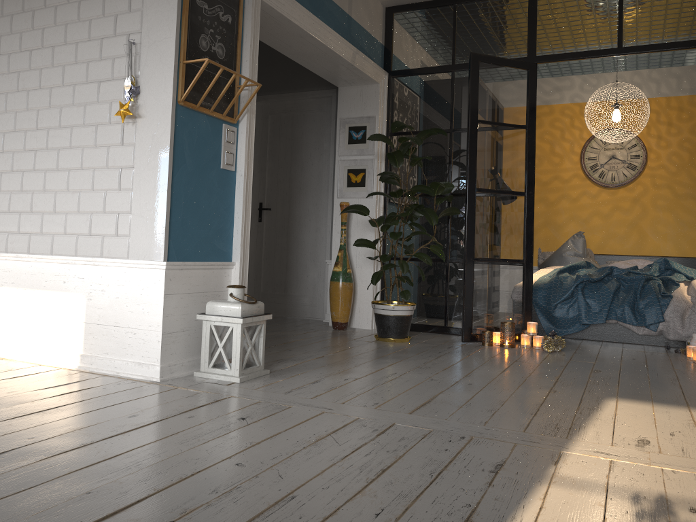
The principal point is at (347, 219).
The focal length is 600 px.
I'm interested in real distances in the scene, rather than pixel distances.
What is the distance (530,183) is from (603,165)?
2.74 meters

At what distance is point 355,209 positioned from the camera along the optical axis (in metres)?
4.68

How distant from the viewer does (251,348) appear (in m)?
3.15

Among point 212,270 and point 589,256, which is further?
point 589,256

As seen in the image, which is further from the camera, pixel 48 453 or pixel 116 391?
pixel 116 391

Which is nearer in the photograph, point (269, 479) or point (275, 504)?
point (275, 504)

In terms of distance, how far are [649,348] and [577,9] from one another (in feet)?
9.23

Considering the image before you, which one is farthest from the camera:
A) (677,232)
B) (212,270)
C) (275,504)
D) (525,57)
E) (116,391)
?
(677,232)

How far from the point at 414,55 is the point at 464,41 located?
466mm

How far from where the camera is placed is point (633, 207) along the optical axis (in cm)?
707

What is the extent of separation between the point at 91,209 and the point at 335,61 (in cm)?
243

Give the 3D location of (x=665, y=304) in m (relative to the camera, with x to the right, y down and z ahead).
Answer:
(2.56, 0.69, 4.86)

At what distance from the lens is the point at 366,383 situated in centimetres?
312

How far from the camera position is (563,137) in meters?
7.46

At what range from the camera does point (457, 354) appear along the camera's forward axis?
4162 mm

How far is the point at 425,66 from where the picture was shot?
5468 millimetres

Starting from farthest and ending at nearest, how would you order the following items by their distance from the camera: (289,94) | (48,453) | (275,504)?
(289,94)
(48,453)
(275,504)

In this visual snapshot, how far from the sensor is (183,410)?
247 centimetres

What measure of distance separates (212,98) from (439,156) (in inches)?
101

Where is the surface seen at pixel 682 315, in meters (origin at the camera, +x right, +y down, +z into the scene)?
(2.67, 0.76, 4.80)

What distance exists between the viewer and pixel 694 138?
685 centimetres

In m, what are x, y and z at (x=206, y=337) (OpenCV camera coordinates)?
(-0.74, 0.61, 3.14)

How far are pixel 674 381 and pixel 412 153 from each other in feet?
8.15
